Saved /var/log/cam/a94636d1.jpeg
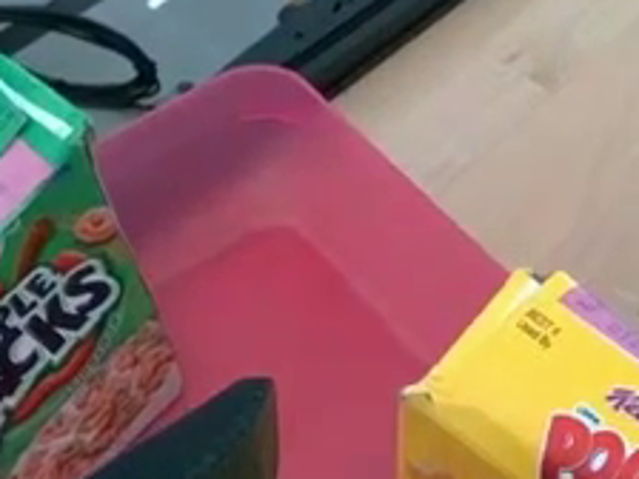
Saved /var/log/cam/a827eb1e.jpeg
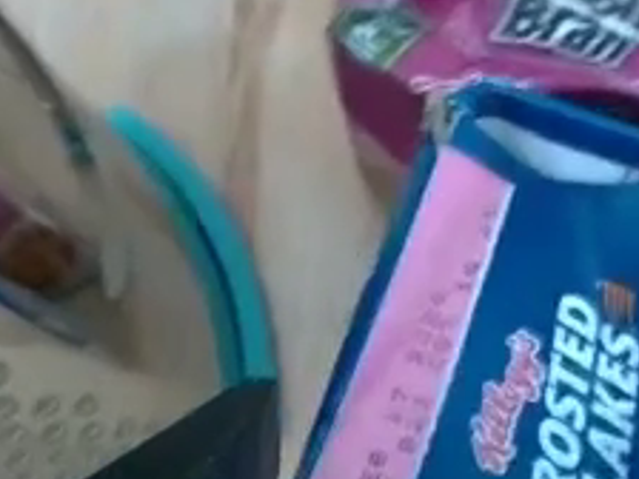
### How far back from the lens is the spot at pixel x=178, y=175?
Roughly 25.1 centimeters

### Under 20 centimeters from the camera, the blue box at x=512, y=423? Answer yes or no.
Yes

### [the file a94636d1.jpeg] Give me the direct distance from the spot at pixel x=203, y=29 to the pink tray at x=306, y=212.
Roughly 143.4 centimeters

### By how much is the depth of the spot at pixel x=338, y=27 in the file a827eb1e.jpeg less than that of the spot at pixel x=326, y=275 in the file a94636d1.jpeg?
17.3 centimeters

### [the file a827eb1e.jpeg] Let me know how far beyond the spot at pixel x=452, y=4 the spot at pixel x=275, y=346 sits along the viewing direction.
Roughly 9.9 centimeters

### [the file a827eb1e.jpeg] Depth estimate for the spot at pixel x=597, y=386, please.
Roughly 11.0 centimeters

